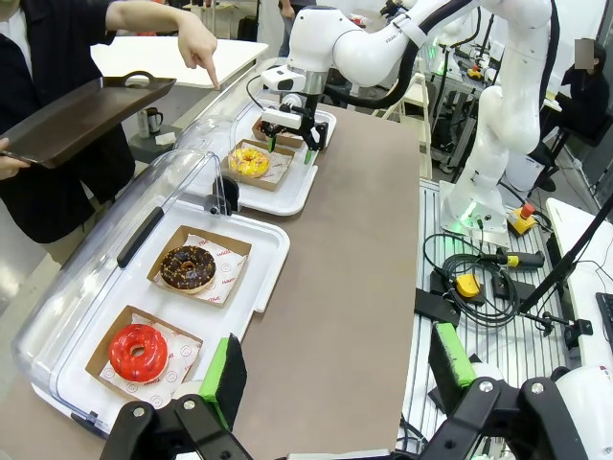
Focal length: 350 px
Depth estimate for pixel (407, 306), please.

23.4 inches

is the red donut at pixel (137, 350) more distant from the lens than the chocolate donut at pixel (188, 267)

No

How far is the chocolate donut at pixel (188, 267) from the red donut at pixel (137, 350)?

6.5 inches

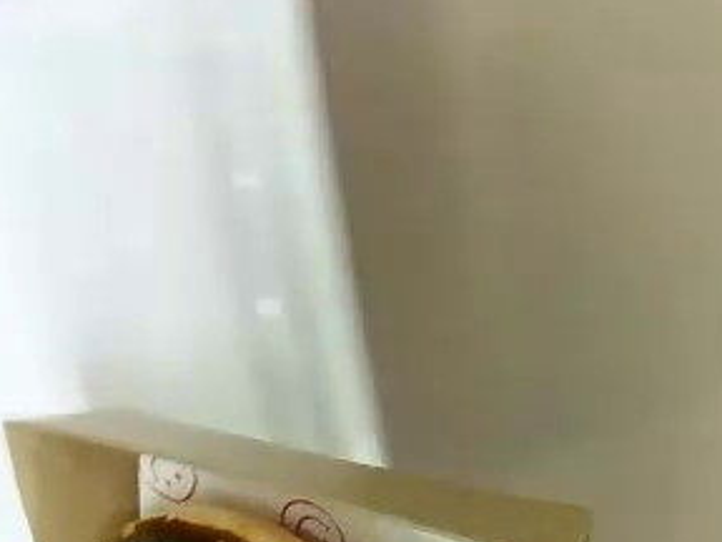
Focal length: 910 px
Depth estimate for pixel (104, 116), please.

9.3 inches

is pixel (530, 217) more distant from the lens than pixel (33, 465)

Yes

How far is pixel (104, 116) from pixel (668, 154)?

6.2 inches

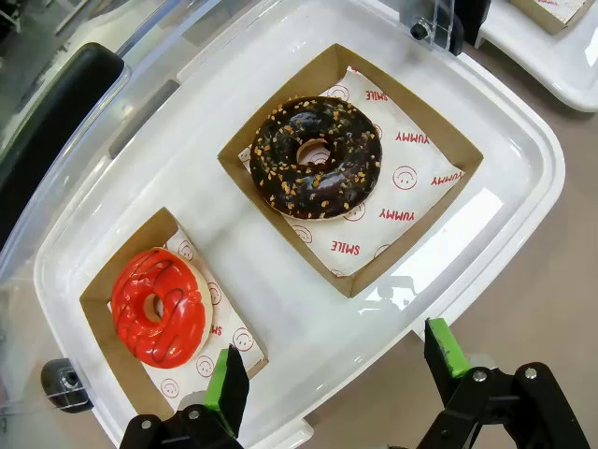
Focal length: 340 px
Depth estimate for the red-glazed donut at pixel (160, 305), please.

9.9 inches

How far is pixel (442, 289) from the red-glazed donut at pixel (160, 305)?

8.3 inches

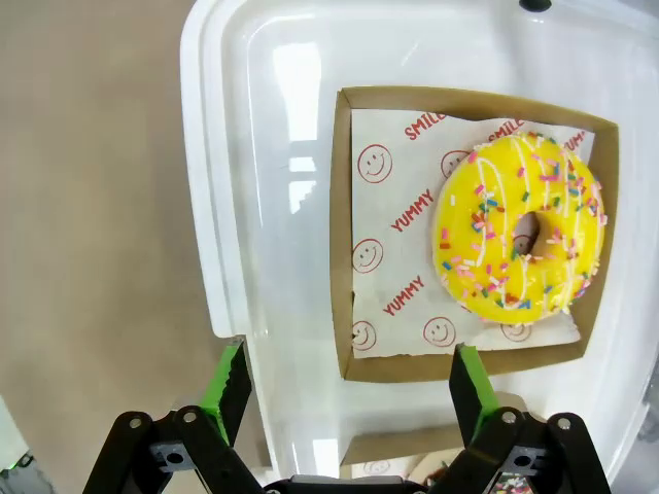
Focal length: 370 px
Depth estimate for pixel (273, 281), please.

7.5 inches

How far is pixel (585, 310) from pixel (273, 281)?

6.8 inches

